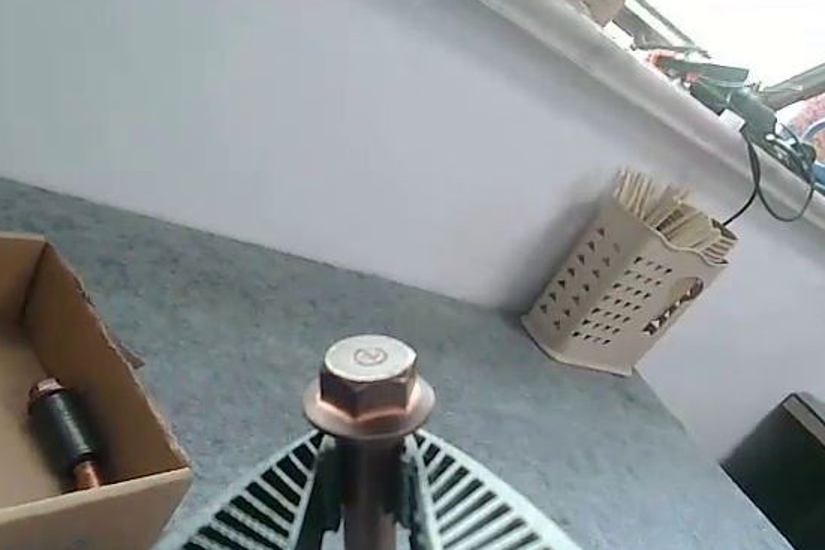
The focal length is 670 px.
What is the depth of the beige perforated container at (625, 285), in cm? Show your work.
Actual span ≈ 15.6 cm
Edges: (572, 362), (662, 237)
Span in pixels = sqrt((662 - 572)^2 + (362 - 237)^2) = 154 px
Distance from the camera = focal length * actual span / span in pixels = 670 * 15.6 / 154 = 67.9 cm
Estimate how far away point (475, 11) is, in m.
0.495
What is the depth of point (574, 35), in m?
0.528
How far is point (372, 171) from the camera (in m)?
0.550
